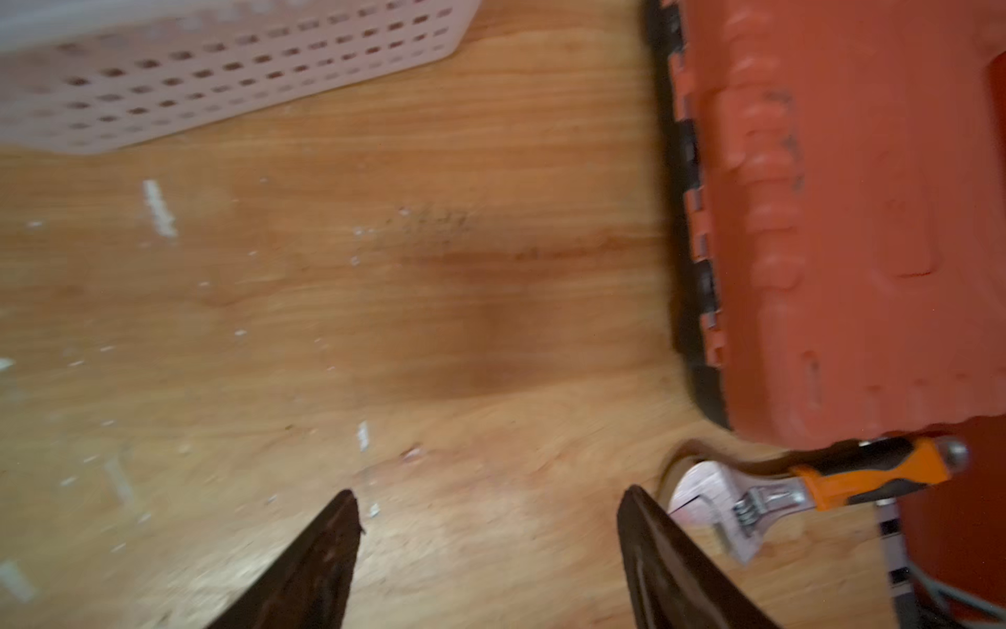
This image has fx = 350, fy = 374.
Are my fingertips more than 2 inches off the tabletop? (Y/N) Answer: Y
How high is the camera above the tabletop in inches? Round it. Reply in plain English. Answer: The camera is at 7 inches.
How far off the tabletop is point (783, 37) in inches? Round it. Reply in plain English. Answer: Its height is 2 inches.
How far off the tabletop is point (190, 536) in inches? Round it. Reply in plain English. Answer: It's 0 inches up.
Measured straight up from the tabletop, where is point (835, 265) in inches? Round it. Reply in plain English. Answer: It's 2 inches up.
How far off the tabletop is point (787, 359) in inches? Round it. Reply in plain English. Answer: It's 2 inches up.
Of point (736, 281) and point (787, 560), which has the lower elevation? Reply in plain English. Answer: It's point (787, 560).
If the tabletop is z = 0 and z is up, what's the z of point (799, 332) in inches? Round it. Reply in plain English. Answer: Its height is 2 inches.
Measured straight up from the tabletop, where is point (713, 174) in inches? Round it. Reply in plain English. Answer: It's 2 inches up.
